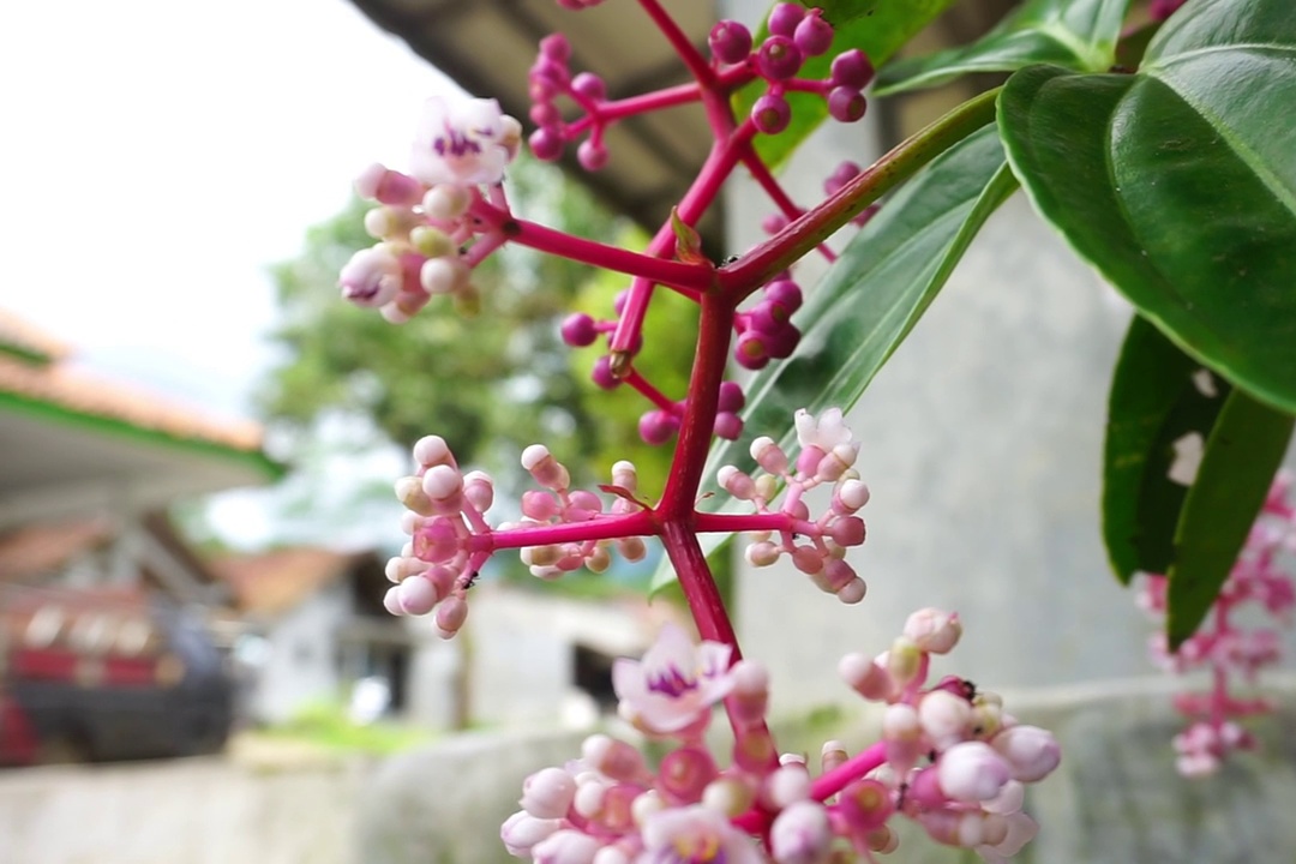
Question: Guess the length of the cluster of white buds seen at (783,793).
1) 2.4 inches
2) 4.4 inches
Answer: 1)

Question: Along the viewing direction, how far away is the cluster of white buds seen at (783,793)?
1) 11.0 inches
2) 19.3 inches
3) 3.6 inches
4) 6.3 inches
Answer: 4)

